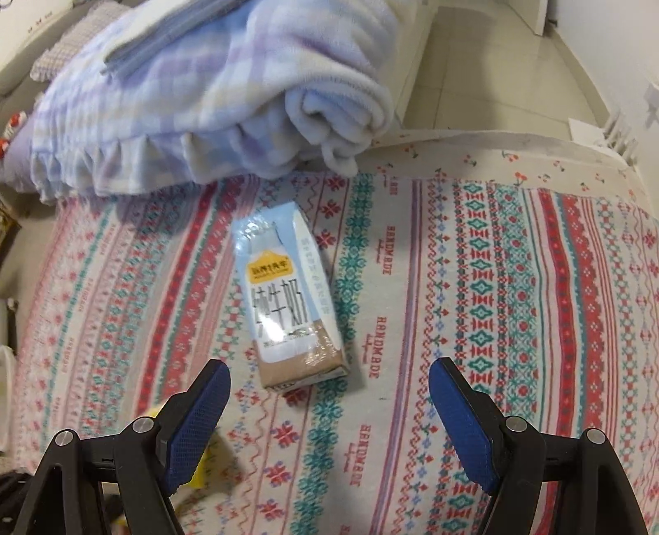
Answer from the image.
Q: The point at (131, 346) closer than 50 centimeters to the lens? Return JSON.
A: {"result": true}
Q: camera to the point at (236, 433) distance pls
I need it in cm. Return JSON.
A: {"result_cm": 18.7}
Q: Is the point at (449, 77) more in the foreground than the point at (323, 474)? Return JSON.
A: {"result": false}
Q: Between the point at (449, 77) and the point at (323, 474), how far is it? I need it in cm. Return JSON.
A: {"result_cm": 115.7}
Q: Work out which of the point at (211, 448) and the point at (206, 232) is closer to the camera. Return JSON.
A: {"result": "point at (211, 448)"}
